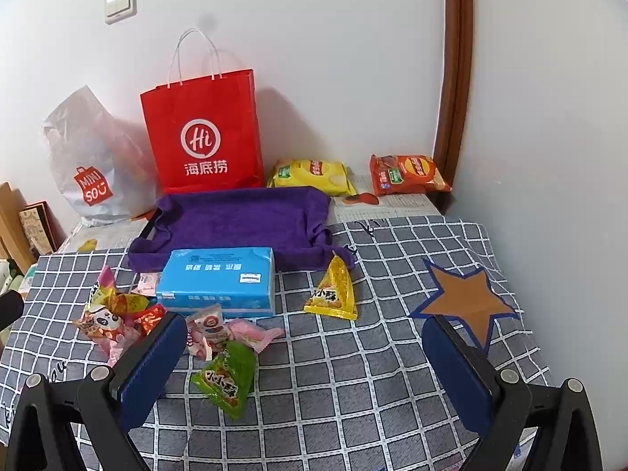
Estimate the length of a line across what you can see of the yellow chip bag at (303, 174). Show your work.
True size: about 17.3 cm
Endpoints: (274, 170), (351, 181)
Size in pixels = sqrt((351 - 274)^2 + (181 - 170)^2) = 78 px
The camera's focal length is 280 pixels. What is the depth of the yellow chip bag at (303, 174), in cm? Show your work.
Depth = focal length * true size / size in pixels = 280 * 17.3 / 78 = 62.1 cm
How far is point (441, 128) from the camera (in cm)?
62.1
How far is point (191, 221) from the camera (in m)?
0.533
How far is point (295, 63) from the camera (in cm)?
52.8
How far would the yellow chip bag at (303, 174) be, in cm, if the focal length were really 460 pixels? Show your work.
Depth = focal length * true size / size in pixels = 460 * 17.3 / 78 = 102.0 cm
